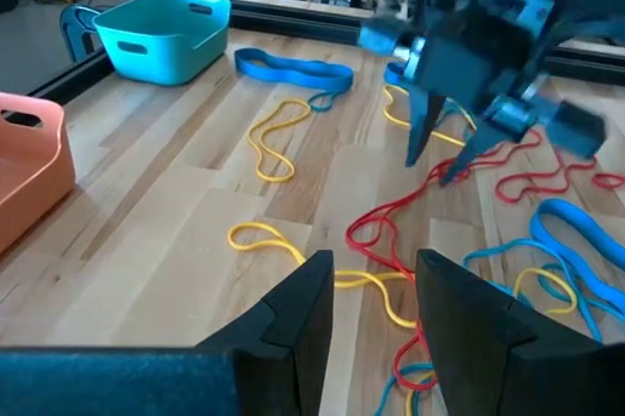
| the orange basket at column 13, row 165 horizontal side vs hand | left |
| the teal-green basket at column 145, row 50 horizontal side vs hand | left |
| approach-axis distance from fingertips to the orange basket at column 13, row 165 | 7.8 inches |
| wrist frame vert delta from the gripper's centerline to the teal-green basket at column 145, row 50 | 2.5 inches up |
| gripper advance to level with the teal-green basket at column 145, row 50 | 13.0 inches |
